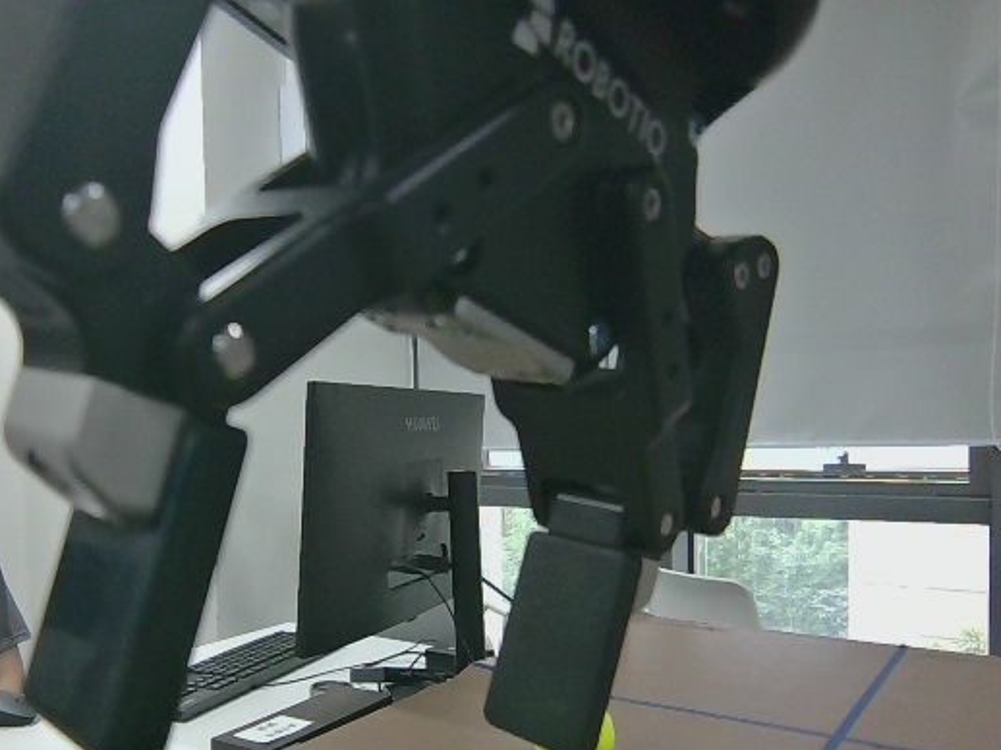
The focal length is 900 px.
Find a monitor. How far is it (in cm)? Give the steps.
Location: (393, 453)
Endpoints: (390, 628), (401, 388)
Span in pixels = √((401 − 390)² + (628 − 388)²) = 240 px
Physical span ≈ 31.7 cm
Depth = focal length × physical span ÷ span in pixels = 900 × 31.7 ÷ 240 = 118.9 cm
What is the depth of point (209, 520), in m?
0.10
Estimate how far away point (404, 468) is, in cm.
119.5
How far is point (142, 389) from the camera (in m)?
0.09
